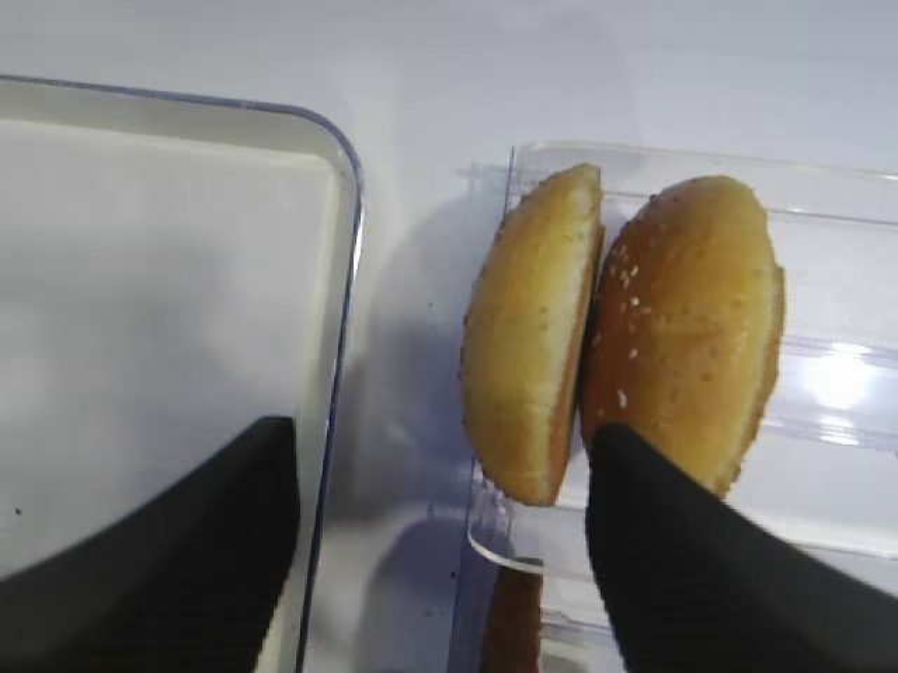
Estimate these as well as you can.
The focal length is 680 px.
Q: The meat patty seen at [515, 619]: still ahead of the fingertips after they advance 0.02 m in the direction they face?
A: yes
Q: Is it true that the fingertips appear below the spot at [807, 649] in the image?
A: no
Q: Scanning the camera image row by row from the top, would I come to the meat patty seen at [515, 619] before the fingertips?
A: no
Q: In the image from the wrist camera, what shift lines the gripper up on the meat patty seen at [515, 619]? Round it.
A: right by 0.02 m, then down by 0.07 m
